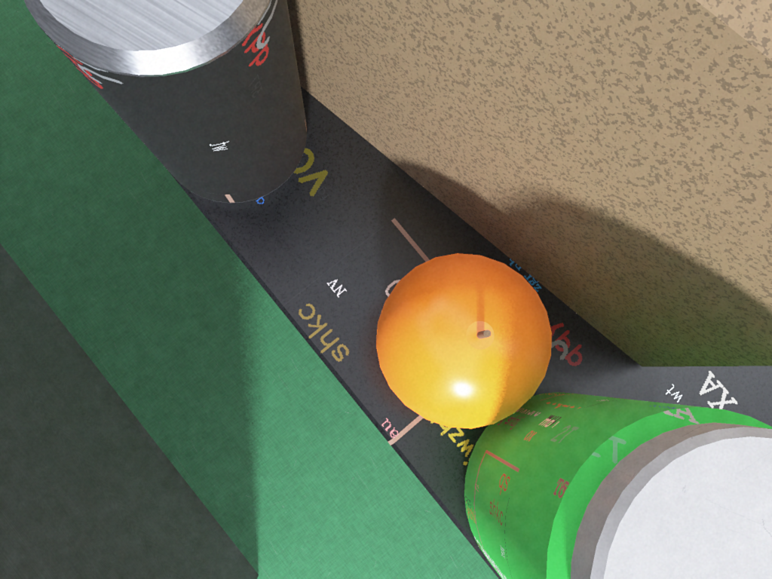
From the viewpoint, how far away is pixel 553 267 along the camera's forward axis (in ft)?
0.791

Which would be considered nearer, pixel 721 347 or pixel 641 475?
pixel 641 475

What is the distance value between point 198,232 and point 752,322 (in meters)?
0.996

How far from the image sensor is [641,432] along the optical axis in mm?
150

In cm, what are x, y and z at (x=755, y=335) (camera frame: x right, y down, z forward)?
(11.1, 1.4, 17.6)

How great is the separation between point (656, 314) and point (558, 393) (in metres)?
0.057

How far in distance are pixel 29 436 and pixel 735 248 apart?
0.748 meters

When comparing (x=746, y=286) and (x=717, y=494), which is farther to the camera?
(x=746, y=286)

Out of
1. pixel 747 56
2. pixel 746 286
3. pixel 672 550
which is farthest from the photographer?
pixel 746 286

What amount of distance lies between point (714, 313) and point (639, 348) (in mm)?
69

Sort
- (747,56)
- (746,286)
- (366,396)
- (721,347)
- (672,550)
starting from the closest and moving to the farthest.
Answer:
(747,56)
(672,550)
(746,286)
(721,347)
(366,396)

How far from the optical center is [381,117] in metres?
0.236

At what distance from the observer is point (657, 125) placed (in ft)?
0.433

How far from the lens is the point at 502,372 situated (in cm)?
20.0

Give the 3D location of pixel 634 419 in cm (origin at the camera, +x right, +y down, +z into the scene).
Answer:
(6.6, 3.4, 15.5)

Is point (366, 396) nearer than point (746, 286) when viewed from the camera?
No

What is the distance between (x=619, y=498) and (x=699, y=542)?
1.9 cm

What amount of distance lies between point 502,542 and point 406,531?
2.917 ft

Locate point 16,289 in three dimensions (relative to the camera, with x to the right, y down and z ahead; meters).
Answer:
(-0.597, 0.001, 0.944)

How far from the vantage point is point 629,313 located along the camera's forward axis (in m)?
0.227

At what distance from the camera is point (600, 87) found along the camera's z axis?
0.441 ft

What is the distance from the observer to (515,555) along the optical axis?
0.173 metres

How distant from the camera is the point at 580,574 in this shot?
13.4 centimetres
